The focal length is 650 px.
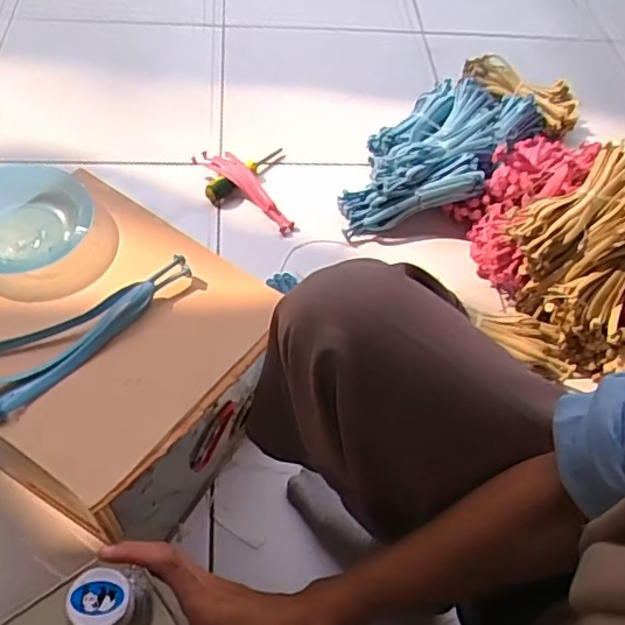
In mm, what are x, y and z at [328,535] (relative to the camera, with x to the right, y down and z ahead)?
(17, 237, 688)

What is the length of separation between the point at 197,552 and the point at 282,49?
926 mm

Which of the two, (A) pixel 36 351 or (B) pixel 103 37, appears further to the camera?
(B) pixel 103 37

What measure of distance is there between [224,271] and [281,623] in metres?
0.295

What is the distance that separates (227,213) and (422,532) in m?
0.625

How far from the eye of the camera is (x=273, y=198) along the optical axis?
3.110 feet

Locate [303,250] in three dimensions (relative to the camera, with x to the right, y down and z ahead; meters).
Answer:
(-0.012, -0.088, 0.916)

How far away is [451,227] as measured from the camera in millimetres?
935

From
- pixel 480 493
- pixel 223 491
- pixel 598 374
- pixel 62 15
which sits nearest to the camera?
pixel 480 493

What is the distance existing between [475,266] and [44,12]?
2.962ft

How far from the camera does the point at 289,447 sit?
576 millimetres

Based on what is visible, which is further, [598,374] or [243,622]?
[598,374]

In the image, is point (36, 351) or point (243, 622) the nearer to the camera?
point (243, 622)

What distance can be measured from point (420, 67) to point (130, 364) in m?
1.034

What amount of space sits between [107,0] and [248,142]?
0.407 meters

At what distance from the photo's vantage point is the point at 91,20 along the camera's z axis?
119.7 cm

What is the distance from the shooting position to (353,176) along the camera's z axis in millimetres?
968

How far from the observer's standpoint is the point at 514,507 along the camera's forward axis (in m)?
0.395

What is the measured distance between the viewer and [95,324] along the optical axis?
534mm

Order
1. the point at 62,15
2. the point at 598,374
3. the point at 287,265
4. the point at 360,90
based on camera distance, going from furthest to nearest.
the point at 360,90, the point at 62,15, the point at 287,265, the point at 598,374

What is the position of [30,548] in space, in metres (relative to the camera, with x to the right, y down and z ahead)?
(-0.291, 0.244, 0.671)

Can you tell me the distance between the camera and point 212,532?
2.274 feet

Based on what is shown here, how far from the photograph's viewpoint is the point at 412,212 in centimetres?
92.3
